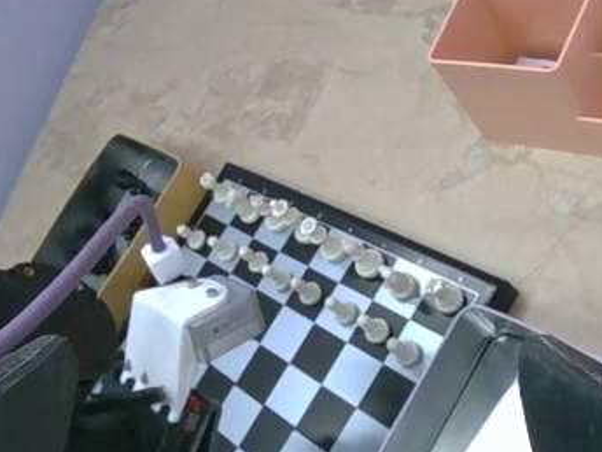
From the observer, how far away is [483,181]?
502 mm

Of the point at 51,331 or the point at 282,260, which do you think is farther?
the point at 282,260

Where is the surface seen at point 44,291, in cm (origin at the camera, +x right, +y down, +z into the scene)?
(-9.8, 2.5, 29.1)

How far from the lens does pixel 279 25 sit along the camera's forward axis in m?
0.70

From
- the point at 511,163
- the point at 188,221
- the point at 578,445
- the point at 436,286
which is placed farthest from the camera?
the point at 188,221

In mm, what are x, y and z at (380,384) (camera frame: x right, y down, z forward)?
(48, 96, 457)

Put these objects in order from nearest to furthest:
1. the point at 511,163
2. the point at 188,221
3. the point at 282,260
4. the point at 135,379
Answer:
the point at 135,379 → the point at 511,163 → the point at 282,260 → the point at 188,221

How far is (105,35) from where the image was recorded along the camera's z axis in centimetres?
88.5

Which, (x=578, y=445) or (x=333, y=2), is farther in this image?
(x=333, y=2)

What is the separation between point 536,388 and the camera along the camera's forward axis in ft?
0.45

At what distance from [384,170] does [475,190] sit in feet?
0.25

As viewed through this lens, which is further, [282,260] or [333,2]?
[333,2]

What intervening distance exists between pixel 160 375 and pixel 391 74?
1.056ft

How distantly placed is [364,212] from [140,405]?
0.23 m

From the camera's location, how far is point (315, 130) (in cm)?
61.5

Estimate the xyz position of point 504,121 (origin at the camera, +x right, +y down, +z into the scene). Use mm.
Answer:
(128, -65, 482)

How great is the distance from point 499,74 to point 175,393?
0.812ft

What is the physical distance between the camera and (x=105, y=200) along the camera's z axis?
0.70 metres

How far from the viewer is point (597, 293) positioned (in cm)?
42.5

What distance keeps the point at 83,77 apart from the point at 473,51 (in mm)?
526

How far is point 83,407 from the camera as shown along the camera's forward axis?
0.36m

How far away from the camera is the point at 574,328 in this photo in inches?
16.66

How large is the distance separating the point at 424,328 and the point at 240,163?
0.26 m
